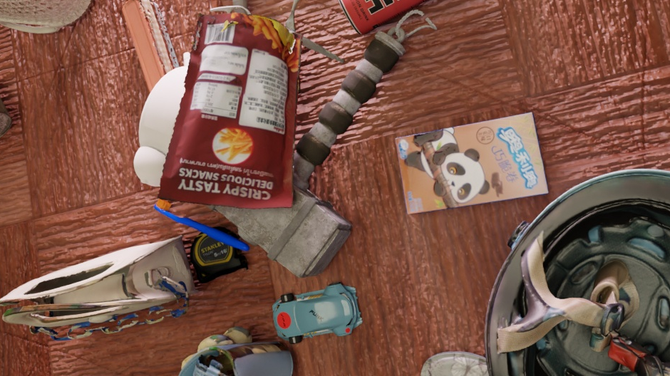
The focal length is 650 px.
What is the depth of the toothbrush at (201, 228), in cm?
77.8
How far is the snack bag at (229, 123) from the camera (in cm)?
69.7
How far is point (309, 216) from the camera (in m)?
0.710
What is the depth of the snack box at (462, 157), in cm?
71.2
